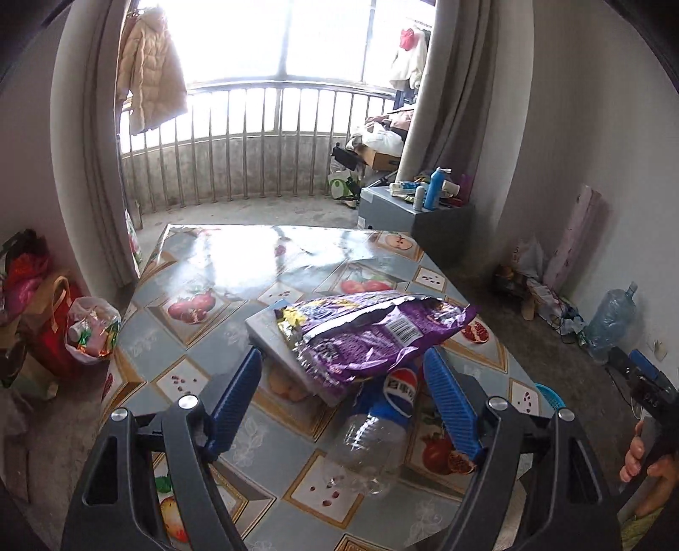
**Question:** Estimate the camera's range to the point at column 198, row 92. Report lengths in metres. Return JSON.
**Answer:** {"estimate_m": 1.419}

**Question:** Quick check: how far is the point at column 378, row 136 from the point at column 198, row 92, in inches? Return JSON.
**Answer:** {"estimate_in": 58.6}

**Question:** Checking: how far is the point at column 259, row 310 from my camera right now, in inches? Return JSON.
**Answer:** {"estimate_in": 15.4}

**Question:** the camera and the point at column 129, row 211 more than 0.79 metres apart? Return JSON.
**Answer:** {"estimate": true}

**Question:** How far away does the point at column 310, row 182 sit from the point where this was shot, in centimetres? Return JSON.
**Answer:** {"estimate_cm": 225.3}

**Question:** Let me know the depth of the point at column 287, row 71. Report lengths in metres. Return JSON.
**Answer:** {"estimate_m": 1.658}

